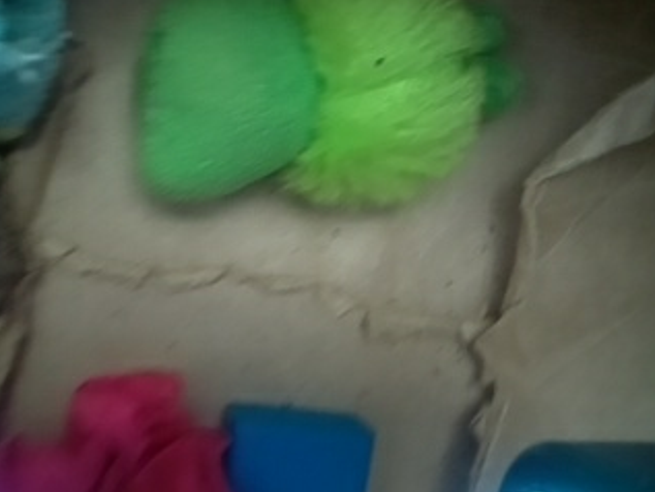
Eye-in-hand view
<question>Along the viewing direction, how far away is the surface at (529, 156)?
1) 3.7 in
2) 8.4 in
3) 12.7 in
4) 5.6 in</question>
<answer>4) 5.6 in</answer>
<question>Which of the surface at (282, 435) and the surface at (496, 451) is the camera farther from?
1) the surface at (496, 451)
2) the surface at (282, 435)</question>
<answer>1) the surface at (496, 451)</answer>
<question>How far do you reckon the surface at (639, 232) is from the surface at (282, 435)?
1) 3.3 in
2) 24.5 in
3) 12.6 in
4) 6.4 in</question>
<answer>1) 3.3 in</answer>
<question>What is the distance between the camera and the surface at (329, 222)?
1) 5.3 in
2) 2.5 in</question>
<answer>1) 5.3 in</answer>
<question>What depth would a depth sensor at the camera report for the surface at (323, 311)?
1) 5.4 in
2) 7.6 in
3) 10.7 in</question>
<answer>1) 5.4 in</answer>
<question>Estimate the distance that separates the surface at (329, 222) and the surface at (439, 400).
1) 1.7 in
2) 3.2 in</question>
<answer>1) 1.7 in</answer>
